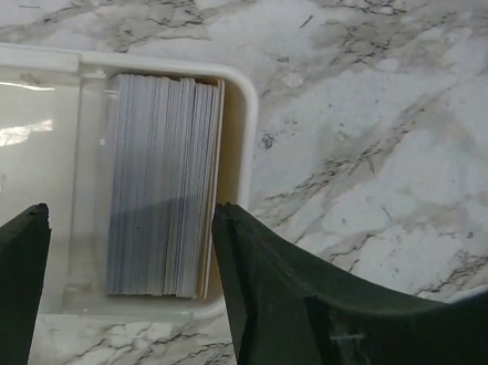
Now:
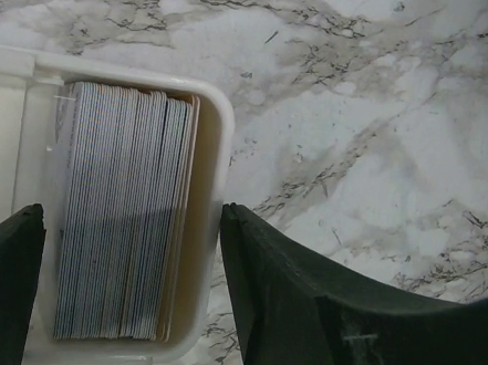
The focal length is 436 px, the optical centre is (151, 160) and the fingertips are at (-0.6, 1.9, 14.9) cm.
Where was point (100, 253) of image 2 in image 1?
[142, 229]
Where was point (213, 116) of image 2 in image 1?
[238, 98]
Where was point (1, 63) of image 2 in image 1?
[57, 64]
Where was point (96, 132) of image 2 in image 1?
[134, 119]
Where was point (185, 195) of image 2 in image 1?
[214, 176]
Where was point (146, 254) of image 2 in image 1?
[183, 229]
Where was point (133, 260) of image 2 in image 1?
[171, 234]
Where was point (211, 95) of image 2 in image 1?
[235, 78]
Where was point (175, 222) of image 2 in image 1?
[207, 201]
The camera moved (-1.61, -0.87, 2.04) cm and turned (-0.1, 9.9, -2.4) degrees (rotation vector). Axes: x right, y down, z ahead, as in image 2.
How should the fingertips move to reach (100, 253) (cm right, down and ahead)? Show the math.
Match in image 1: (142, 229)
Lens distortion: small
Without the rotation = (142, 229) rotated by (0.1, -9.9, 2.4) degrees = (63, 227)
Parallax in x = 63 - 100 = -37 px
Pixels from centre = 63 - 151 = -88 px
Depth = (focal length * move right - pixels from centre * move ahead) / parallax = (436 * (-1.61) - (-88) * 2.04) / (-37) = (-701.96 - (-179.52)) / (-37) = -522.44 / (-37) = 14.1 cm
Right of the camera = (x - centre x) * depth / focal length = (100 - 151) * 14.1 / 436 = -1.6 cm
Down from the camera = (y - centre y) * depth / focal length = (253 - 160) * 14.1 / 436 = 3.0 cm
From the fingertips = (right, down, depth) - fingertips = (-1.6, 3.0, 14.1) - (-0.6, 1.9, 14.9) = (-1.0, 1.1, -0.8) cm
Is that point where the fingertips would close? yes
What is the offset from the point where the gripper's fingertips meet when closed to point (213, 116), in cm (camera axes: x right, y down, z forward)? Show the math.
Match in image 1: (238, 98)
Lens distortion: small
Without the rotation = (238, 98) rotated by (0.1, -9.9, 2.4) degrees = (164, 101)
Parallax in x = 164 - 213 = -49 px
Pixels from centre = 164 - 151 = 13 px
Depth = (focal length * move right - pixels from centre * move ahead) / parallax = (436 * (-1.61) - 13 * 2.04) / (-49) = (-701.96 - 26.52) / (-49) = -728.48 / (-49) = 14.9 cm
Right of the camera = (x - centre x) * depth / focal length = (213 - 151) * 14.9 / 436 = 2.1 cm
Down from the camera = (y - centre y) * depth / focal length = (116 - 160) * 14.9 / 436 = -1.5 cm
From the fingertips = (right, down, depth) - fingertips = (2.1, -1.5, 14.9) - (-0.6, 1.9, 14.9) = (2.7, -3.4, 0.0) cm
Is that point where the fingertips would close? no
